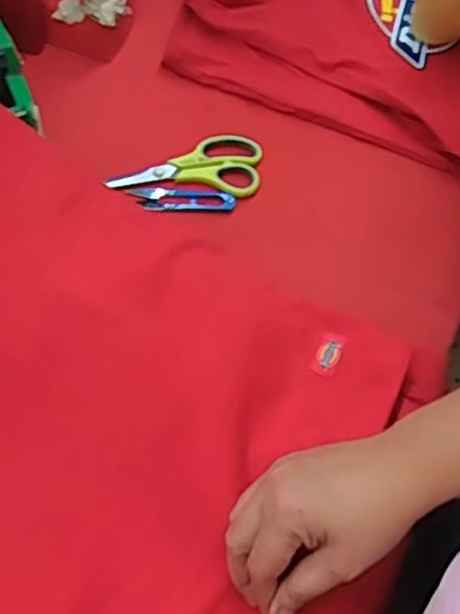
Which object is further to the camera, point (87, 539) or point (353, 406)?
point (353, 406)

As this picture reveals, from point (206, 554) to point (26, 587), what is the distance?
12.4 centimetres

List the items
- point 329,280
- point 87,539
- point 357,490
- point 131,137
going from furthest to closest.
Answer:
point 131,137 → point 329,280 → point 87,539 → point 357,490

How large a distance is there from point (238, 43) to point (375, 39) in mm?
168

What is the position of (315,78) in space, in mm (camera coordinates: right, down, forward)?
(95, -255, 745)

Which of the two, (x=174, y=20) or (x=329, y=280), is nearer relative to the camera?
(x=329, y=280)

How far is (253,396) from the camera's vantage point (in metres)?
0.53

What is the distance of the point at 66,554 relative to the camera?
0.47 metres

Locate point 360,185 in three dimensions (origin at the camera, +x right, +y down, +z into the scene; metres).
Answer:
(0.134, -0.125, 0.696)

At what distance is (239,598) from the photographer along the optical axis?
47.5 centimetres

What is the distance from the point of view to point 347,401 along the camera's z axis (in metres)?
0.55

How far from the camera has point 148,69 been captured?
721 millimetres

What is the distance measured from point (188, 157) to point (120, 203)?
4.15 inches

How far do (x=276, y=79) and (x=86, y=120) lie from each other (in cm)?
21.2

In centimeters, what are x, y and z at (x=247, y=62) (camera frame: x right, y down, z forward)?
(2.0, -26.9, 73.2)

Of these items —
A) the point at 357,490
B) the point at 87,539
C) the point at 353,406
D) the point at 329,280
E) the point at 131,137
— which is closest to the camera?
the point at 357,490

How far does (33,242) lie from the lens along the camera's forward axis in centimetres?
50.4

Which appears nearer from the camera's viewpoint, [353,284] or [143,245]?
[143,245]

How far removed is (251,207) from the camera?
0.66 metres

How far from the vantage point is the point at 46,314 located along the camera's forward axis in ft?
1.62

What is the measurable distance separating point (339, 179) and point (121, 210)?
24.0cm

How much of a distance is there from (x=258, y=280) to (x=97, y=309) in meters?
0.15

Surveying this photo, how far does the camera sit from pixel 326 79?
2.448ft
